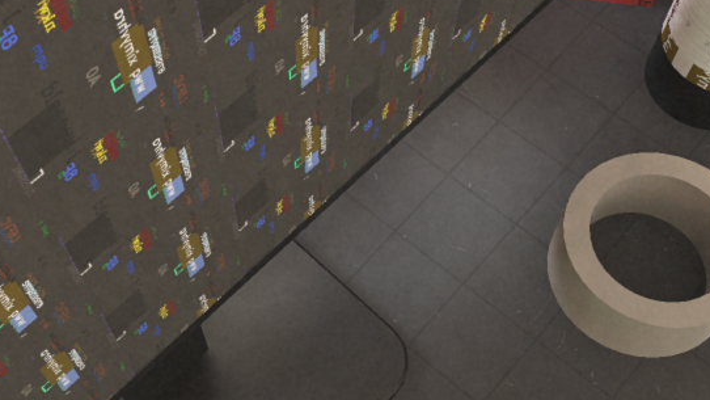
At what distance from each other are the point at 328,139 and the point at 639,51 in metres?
0.293

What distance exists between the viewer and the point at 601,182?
0.593m

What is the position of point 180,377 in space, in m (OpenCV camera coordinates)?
(-0.097, 0.098, 0.576)

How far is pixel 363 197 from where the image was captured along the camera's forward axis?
0.640 metres

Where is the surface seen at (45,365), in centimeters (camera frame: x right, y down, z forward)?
(-12.4, 6.6, 41.1)

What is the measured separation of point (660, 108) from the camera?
67.2cm

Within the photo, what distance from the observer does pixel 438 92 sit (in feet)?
1.846

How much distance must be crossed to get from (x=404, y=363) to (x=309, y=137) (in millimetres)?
172

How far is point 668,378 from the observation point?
593mm

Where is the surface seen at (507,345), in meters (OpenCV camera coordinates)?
(0.086, 0.082, 0.599)

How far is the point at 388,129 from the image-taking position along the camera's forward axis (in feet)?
1.772

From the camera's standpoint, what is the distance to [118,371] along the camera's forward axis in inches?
18.70

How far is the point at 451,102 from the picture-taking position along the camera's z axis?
0.672 metres

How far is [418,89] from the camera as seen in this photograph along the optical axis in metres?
0.536
